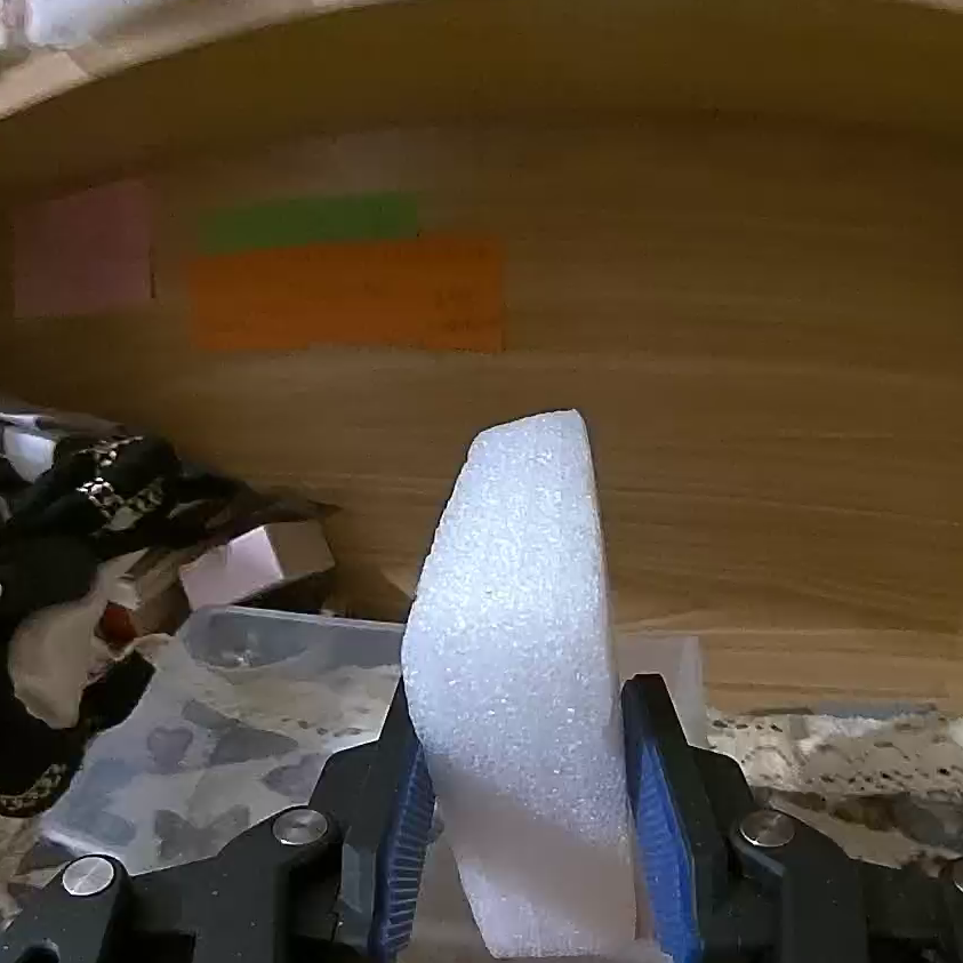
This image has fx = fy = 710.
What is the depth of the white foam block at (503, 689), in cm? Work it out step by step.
True size ≈ 3.1 cm
Opposite edges: (409, 699), (614, 679)
Apparent size = √((614 - 409)² + (699 - 679)²) = 206 px
Depth = focal length × true size / apparent size = 710 × 3.1 / 206 = 10.7 cm
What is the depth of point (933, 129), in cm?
26.8
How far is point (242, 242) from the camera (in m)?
0.38
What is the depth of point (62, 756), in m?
0.17
